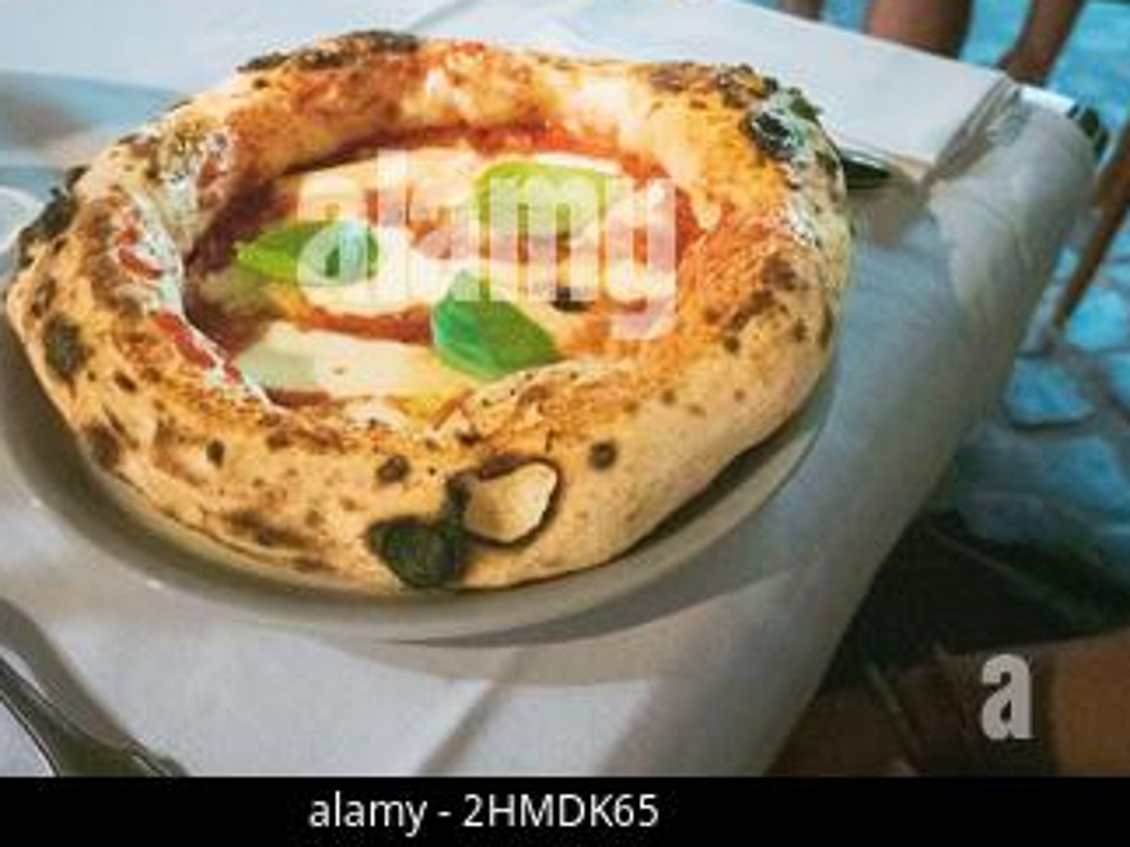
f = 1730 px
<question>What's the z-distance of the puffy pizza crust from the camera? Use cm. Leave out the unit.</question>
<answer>56.5</answer>
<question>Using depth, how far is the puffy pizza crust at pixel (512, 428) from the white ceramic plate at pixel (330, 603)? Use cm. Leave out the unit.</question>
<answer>8.1</answer>
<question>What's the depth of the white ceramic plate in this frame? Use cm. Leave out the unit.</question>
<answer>55.0</answer>
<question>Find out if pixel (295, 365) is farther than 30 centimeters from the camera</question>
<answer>Yes.</answer>
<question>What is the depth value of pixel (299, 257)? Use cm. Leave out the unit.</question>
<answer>65.5</answer>
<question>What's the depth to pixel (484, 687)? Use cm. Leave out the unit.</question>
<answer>56.6</answer>
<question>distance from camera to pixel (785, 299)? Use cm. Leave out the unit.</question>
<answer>60.4</answer>
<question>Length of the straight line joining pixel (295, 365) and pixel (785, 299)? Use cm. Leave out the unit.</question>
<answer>17.6</answer>
